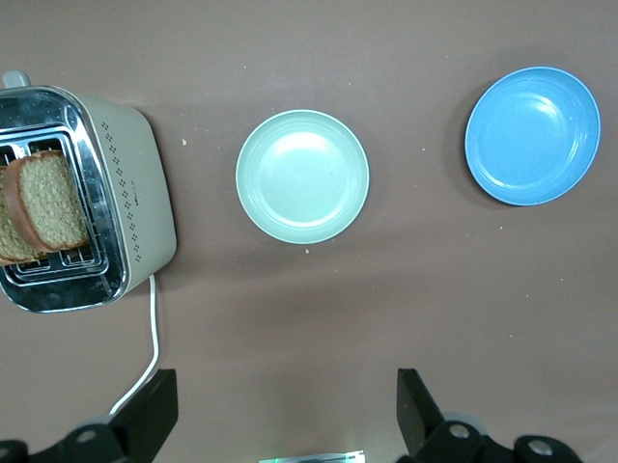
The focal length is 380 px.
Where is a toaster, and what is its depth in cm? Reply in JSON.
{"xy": [103, 137], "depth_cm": 41.5}
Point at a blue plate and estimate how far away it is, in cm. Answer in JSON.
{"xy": [533, 134], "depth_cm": 55.8}
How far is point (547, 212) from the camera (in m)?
0.59
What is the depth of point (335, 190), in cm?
57.6
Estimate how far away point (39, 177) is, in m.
0.38
